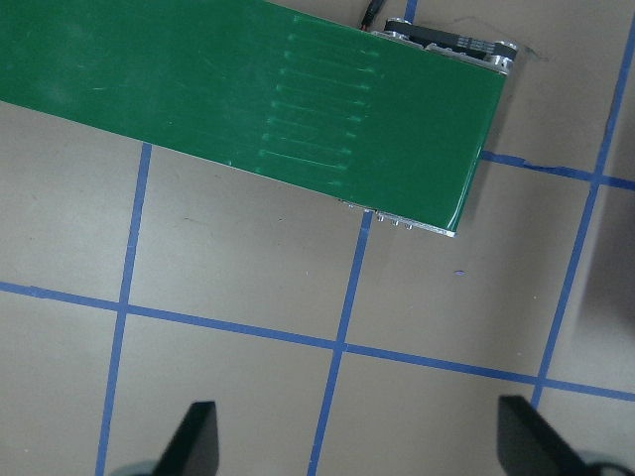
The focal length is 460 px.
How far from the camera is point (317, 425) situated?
53.0 centimetres

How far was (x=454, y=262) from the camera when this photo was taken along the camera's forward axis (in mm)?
506

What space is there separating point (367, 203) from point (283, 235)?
116 mm

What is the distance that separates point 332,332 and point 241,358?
10.7cm

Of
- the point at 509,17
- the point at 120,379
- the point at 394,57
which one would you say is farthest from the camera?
the point at 120,379

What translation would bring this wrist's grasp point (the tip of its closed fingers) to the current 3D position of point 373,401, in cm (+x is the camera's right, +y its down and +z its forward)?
(4.7, 13.1, 36.8)

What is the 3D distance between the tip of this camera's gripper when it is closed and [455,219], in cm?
30.2

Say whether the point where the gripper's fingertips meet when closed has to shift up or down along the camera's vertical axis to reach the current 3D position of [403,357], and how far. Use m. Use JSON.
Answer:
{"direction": "down", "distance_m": 0.079}

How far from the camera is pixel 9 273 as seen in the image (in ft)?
1.627

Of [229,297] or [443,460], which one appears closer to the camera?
[229,297]

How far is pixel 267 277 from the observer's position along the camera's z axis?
1.652 ft

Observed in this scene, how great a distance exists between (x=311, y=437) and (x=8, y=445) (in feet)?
1.148

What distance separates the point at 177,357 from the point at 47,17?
0.356 meters

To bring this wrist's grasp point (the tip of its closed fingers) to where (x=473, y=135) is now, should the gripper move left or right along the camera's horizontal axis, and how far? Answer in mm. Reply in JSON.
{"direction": "right", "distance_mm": 126}

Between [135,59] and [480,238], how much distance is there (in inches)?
15.21

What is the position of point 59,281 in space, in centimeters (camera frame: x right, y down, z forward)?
(-28.8, 5.0, 49.8)

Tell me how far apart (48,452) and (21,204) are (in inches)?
11.32

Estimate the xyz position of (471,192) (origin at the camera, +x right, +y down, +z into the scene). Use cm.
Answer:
(16.0, -4.6, 49.6)

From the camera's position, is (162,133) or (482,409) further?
(482,409)

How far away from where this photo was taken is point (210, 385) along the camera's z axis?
1.705 feet

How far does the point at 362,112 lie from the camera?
1.356 feet

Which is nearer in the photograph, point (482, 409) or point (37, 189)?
point (37, 189)

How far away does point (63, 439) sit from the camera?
52.5 centimetres

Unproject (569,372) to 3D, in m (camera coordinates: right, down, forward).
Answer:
(0.284, 0.159, 0.528)

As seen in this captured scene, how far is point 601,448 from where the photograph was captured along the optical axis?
1.781 feet

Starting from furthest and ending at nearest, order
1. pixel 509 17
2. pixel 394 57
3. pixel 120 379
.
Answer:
pixel 120 379
pixel 509 17
pixel 394 57

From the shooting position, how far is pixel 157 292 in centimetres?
50.3
